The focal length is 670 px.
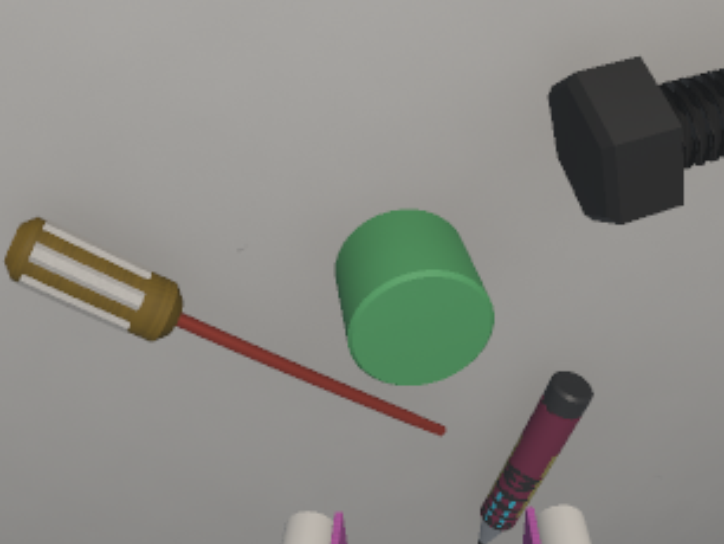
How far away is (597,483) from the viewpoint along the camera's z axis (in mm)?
231

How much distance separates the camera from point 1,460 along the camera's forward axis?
0.587 ft

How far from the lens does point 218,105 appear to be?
0.429ft

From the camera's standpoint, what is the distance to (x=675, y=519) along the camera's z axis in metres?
0.262

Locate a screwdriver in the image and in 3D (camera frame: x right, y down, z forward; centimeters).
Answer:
(145,303), at (-4.7, 0.6, 13.9)

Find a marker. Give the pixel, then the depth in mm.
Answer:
[533,452], 193 mm

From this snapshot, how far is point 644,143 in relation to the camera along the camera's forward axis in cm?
11.3

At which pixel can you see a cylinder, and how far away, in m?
(410,299), 0.133 m
